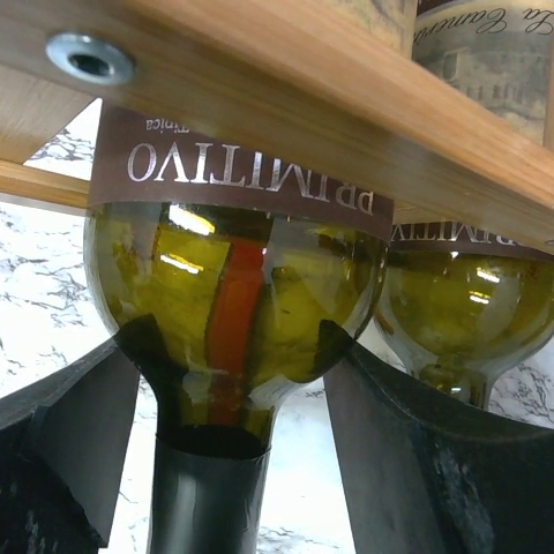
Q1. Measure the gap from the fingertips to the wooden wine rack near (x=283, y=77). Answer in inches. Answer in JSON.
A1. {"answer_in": 4.5}

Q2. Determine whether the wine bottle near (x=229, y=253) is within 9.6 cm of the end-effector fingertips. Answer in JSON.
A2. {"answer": true}

